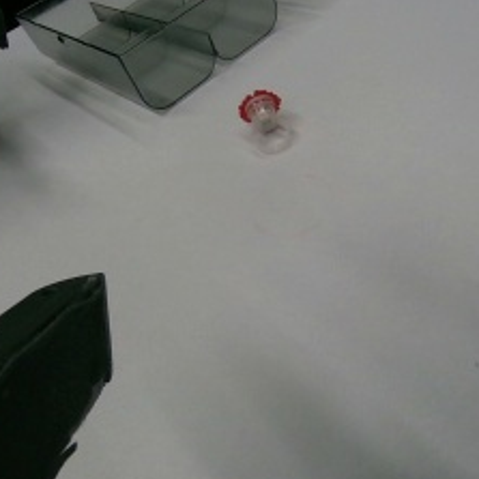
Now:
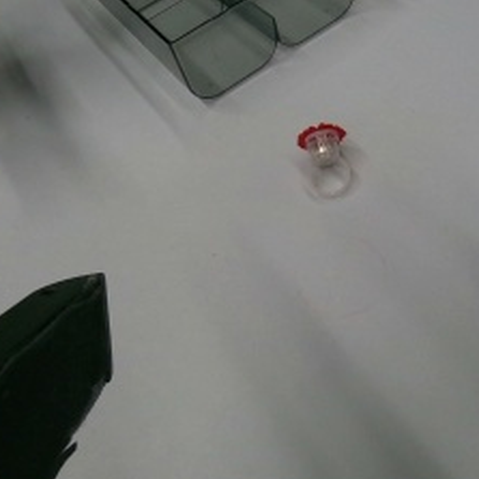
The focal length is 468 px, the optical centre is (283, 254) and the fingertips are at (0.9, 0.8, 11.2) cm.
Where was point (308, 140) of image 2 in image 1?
[247, 109]
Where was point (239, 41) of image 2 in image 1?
[183, 66]
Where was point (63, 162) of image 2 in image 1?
[32, 187]
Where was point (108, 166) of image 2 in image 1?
[74, 180]
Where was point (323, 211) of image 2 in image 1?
[269, 166]
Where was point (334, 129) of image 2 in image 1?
[268, 95]
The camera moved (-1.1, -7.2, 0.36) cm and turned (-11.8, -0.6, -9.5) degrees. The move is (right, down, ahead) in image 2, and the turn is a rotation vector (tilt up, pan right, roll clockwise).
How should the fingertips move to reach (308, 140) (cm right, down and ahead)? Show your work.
Same point in image 1: (247, 109)
Lens distortion: small
Corrected for the turn = (247, 109) rotated by (11.8, 0.6, 9.5) degrees = (284, -9)
Disparity in y = -9 − 140 = -149 px
Pixels from centre = -9 − 254 = -263 px
Depth = (focal length × move down − pixels from centre × move ahead) / disparity = (468 × (-7.2) − (-263) × 0.36) / (-149) = (-3369.6 − (-94.68)) / (-149) = -3274.92 / (-149) = 22.0 cm
Right of the camera = (x − centre x) × depth / focal length = (308 − 283) × 22.0 / 468 = 1.2 cm
Down from the camera = (y − centre y) × depth / focal length = (140 − 254) × 22.0 / 468 = -5.4 cm
From the fingertips = (right, down, depth) − fingertips = (1.2, -5.4, 22.0) − (0.9, 0.8, 11.2) = (0.3, -6.2, 10.8) cm
Is that point where the fingertips would close? no
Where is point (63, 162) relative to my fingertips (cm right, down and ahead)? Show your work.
Same point in image 1: (32, 187)
Lens distortion: small
Corrected for the turn = (32, 187) rotated by (11.8, 0.6, 9.5) degrees = (46, 42)
Disparity in y = 42 − 162 = -120 px
Pixels from centre = 42 − 254 = -212 px
Depth = (focal length × move down − pixels from centre × move ahead) / disparity = (468 × (-7.2) − (-212) × 0.36) / (-120) = (-3369.6 − (-76.32)) / (-120) = -3293.28 / (-120) = 27.4 cm
Right of the camera ≈ -13.0 cm
Down from the camera ≈ -5.5 cm
From the fingertips = (right, down, depth) − fingertips = (-13.0, -5.5, 27.4) − (0.9, 0.8, 11.2) = (-13.9, -6.3, 16.2) cm
Is that point where the fingertips would close? no
